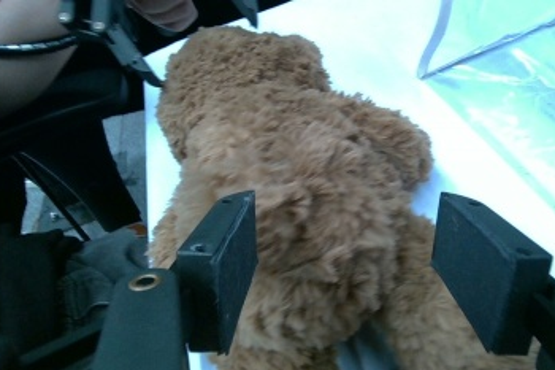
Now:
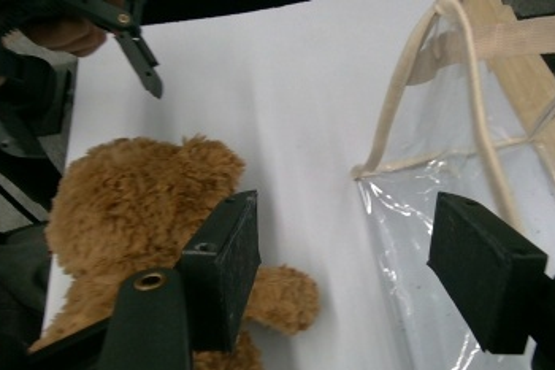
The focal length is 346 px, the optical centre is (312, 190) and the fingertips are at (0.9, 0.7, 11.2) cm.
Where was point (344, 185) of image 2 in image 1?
[413, 82]
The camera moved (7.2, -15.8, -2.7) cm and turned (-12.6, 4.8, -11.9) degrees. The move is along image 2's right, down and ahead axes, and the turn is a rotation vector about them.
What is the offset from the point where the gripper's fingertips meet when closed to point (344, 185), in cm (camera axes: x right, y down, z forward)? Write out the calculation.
Same point in image 1: (413, 82)
Lens distortion: small
Corrected for the turn = (413, 82) rotated by (12.6, -4.8, 11.9) degrees = (419, 18)
Shift in y = 18 - 185 = -167 px
Pixels from centre = 18 - 190 = -172 px
Depth = (focal length · move down - pixels from centre · move ahead) / shift = (346 · (-15.8) - (-172) · (-2.7)) / (-167) = (-5466.8 - 464.4) / (-167) = -5931.2 / (-167) = 35.5 cm
Right of the camera = (x - centre x) · depth / focal length = (344 - 312) · 35.5 / 346 = 3.3 cm
Down from the camera = (y - centre y) · depth / focal length = (185 - 190) · 35.5 / 346 = -0.5 cm
From the fingertips = (right, down, depth) - fingertips = (3.3, -0.5, 35.5) - (0.9, 0.7, 11.2) = (2.4, -1.2, 24.3) cm
Between the fingers? no
